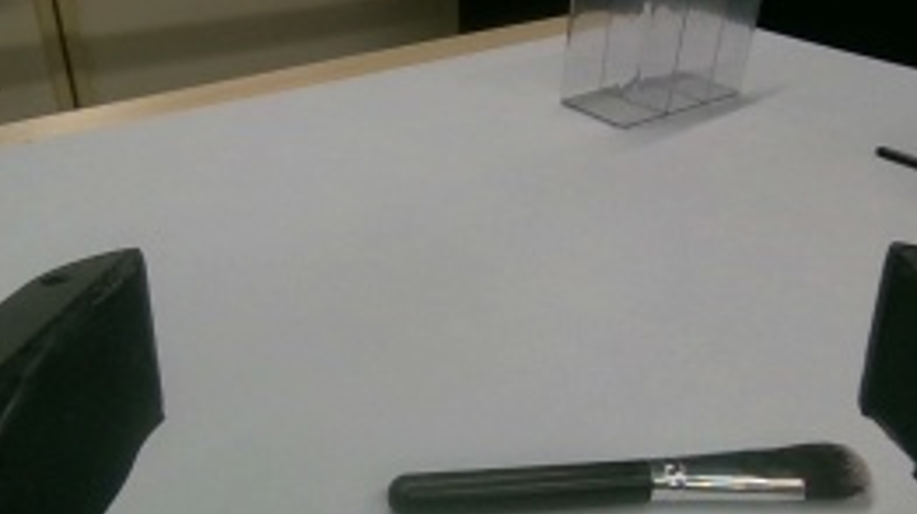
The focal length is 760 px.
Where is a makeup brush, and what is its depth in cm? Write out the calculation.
Location: (813, 470)
Edges: (389, 493), (865, 469)
Size in the image = sqrt((865 - 389)^2 + (493 - 469)^2) = 477 px
True size: about 14.2 cm
Distance = focal length * true size / size in the image = 760 * 14.2 / 477 = 22.6 cm
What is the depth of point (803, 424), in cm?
25.1
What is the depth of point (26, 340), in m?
0.069
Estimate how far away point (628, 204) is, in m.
0.387
